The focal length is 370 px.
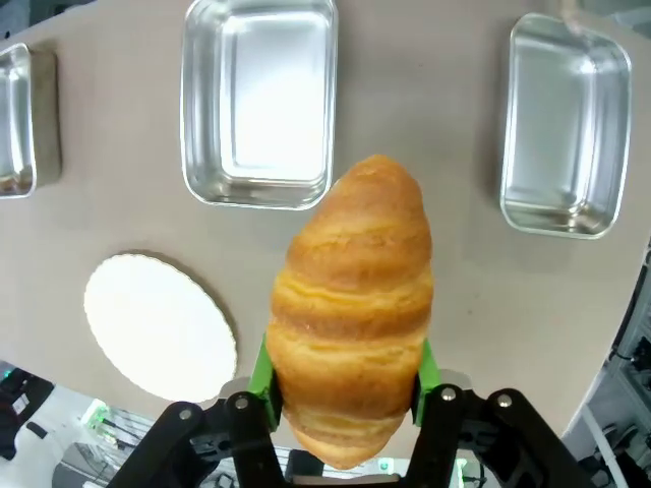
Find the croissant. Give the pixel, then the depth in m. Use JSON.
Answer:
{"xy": [351, 306], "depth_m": 0.102}

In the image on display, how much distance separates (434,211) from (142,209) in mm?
307

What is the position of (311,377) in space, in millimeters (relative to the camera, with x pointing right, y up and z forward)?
(-4, -38, 106)

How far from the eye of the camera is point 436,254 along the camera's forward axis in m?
0.35

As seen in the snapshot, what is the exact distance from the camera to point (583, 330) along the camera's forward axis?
0.35m

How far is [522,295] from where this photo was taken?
0.35 m

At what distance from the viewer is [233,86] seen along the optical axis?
0.31m

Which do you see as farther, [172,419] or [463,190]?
[463,190]

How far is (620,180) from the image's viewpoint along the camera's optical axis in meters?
0.25

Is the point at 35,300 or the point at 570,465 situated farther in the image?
the point at 35,300

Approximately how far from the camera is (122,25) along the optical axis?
0.967ft

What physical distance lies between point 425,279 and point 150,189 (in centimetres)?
34.3

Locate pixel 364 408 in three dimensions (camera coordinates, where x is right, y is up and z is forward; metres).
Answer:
(0.012, -0.049, 0.108)

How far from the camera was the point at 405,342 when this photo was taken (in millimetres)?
105

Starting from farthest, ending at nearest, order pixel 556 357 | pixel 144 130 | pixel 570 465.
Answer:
pixel 556 357 > pixel 144 130 > pixel 570 465

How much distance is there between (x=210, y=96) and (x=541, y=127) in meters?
0.31

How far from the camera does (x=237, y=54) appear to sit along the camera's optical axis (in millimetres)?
299

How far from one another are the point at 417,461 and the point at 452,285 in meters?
0.30
